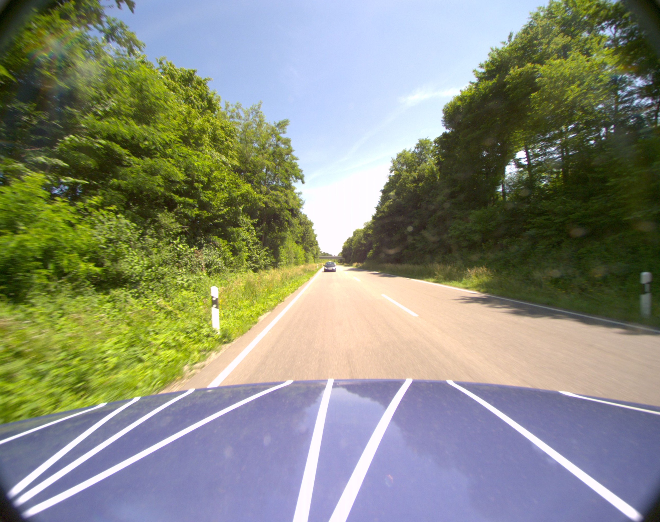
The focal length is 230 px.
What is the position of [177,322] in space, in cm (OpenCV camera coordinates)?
(-421, 161, 632)

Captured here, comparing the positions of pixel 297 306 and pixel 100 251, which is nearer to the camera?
pixel 100 251

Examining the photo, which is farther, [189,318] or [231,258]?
[231,258]

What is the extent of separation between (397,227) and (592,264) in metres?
28.9

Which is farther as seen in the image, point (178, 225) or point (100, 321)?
point (178, 225)

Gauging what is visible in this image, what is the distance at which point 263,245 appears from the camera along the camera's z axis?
21.2m

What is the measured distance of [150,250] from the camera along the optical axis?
814 cm

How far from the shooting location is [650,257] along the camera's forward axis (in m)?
8.21

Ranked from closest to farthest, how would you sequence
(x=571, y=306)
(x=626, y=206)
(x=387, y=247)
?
(x=571, y=306), (x=626, y=206), (x=387, y=247)

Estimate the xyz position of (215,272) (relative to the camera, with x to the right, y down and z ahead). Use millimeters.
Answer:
(-6026, 449, 12064)

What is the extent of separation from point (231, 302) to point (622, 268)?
14320mm

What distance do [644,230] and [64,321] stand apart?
60.2 ft

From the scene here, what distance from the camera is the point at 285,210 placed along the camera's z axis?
67.6ft

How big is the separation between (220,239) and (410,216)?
2817 cm

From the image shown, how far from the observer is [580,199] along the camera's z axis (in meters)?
12.0

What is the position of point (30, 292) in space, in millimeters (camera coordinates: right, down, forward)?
(-5884, 573, 4540)

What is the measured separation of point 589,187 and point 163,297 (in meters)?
19.8

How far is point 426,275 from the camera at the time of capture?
18592 mm

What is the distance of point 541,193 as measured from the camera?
15536 mm

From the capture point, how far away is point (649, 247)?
9.07m

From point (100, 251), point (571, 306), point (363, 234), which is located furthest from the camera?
point (363, 234)

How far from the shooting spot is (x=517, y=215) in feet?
50.4

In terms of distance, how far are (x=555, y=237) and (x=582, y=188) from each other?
272 centimetres
